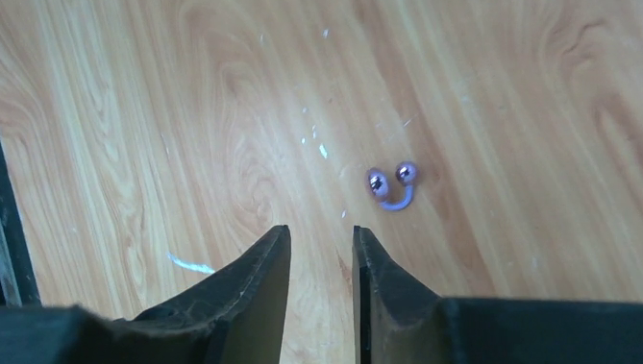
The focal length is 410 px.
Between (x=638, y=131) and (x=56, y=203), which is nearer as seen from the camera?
(x=638, y=131)

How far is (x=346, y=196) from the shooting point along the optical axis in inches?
9.26

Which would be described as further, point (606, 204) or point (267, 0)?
point (267, 0)

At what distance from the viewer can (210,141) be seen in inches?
10.09

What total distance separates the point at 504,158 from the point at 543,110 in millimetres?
33

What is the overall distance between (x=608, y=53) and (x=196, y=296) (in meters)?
0.234

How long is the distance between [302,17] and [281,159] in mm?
87

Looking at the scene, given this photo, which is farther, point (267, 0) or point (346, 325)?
point (267, 0)

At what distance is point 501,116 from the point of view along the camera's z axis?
0.220 m

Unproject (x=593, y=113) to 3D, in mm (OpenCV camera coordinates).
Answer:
(142, -36, 210)

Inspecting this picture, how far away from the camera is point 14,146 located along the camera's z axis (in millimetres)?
288

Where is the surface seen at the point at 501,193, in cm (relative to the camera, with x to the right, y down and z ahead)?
(9.6, 0.6, 21.7)

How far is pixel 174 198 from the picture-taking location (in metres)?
0.259

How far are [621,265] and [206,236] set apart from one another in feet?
0.746

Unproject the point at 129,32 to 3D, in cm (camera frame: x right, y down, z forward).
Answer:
(-12.6, -9.9, 27.5)

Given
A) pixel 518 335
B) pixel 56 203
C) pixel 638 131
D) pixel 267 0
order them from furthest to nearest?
pixel 56 203 > pixel 267 0 > pixel 638 131 > pixel 518 335

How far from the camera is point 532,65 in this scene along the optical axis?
21.9cm

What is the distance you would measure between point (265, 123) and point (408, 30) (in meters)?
0.099

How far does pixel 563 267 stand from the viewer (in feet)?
0.681

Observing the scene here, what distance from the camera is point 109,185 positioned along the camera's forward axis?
270 mm

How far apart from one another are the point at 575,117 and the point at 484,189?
2.34 inches

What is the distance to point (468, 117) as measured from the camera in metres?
0.224

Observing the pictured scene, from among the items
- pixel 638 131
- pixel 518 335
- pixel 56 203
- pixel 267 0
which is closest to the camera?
pixel 518 335
